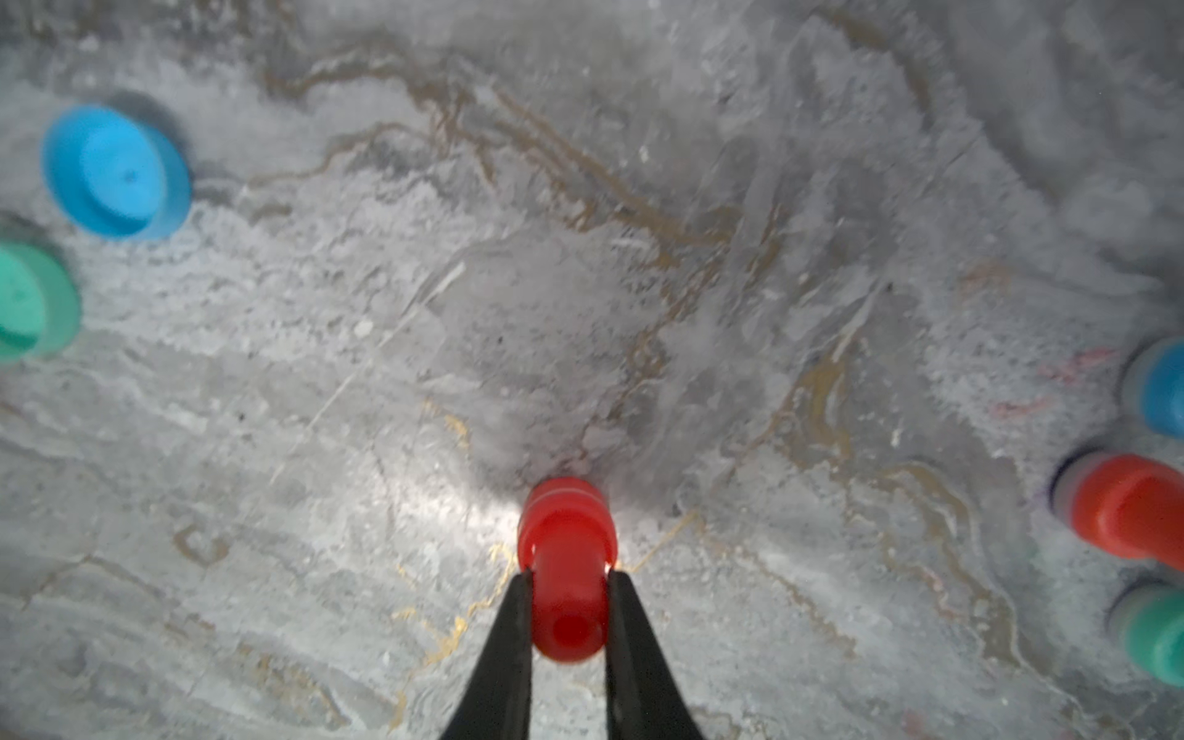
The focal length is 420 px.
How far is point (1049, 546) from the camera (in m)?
0.12
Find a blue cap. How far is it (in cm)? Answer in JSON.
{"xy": [113, 168], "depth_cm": 9.0}
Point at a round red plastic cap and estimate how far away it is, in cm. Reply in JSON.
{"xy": [565, 525], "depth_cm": 9.6}
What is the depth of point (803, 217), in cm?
10.1
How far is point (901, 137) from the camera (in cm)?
9.8
